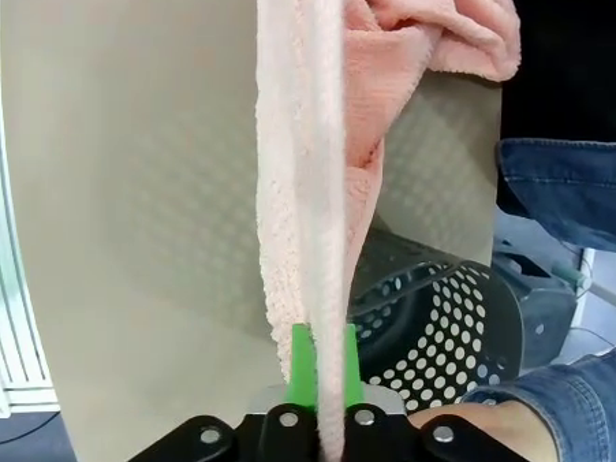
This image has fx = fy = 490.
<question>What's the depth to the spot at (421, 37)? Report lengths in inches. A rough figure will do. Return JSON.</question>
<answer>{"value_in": 18}</answer>
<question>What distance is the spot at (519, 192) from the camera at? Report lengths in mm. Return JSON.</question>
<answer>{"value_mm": 586}</answer>
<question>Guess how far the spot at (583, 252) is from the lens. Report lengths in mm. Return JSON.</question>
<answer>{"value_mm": 1952}</answer>
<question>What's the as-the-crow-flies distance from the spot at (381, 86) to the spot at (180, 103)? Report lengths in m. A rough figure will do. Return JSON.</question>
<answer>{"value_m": 0.21}</answer>
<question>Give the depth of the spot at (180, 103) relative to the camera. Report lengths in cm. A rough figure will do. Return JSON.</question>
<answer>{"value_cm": 50}</answer>
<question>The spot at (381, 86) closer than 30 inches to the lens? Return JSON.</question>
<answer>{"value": true}</answer>
